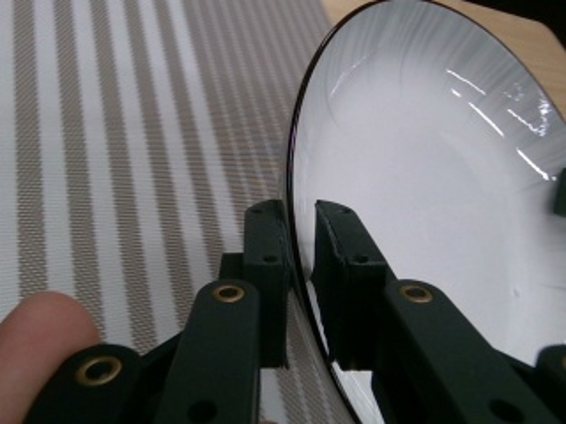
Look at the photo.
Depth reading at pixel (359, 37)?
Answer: 6.5 inches
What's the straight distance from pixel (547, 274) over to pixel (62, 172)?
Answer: 10.0 inches
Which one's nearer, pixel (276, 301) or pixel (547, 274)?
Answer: pixel (276, 301)
